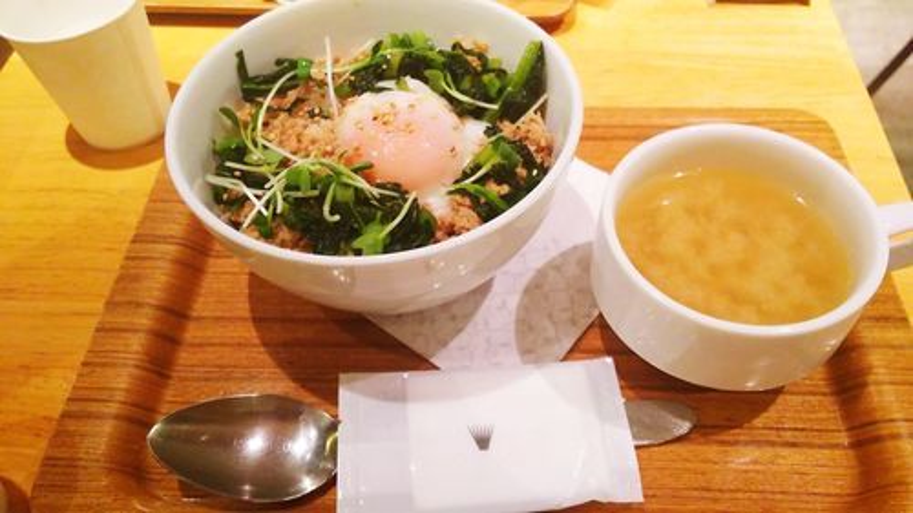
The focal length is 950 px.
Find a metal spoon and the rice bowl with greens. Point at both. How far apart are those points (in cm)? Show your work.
Metal spoon: pixel (305, 444), depth: about 33.4 cm
Rice bowl with greens: pixel (380, 145), depth: about 36.2 cm
Difference in the image plane: about 11.1 cm
Depth difference = 36.2 - 33.4 = 2.8 cm
Total distance = sqrt(difference in the image plane^2 + depth difference^2) = sqrt(11.1^2 + 2.8^2) = 11.4 cm
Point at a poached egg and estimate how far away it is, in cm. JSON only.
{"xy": [409, 137], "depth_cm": 36.2}
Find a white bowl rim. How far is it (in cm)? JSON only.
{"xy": [736, 327], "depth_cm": 30.8}
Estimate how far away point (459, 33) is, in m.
0.406
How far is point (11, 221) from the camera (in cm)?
43.5
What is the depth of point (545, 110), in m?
0.388
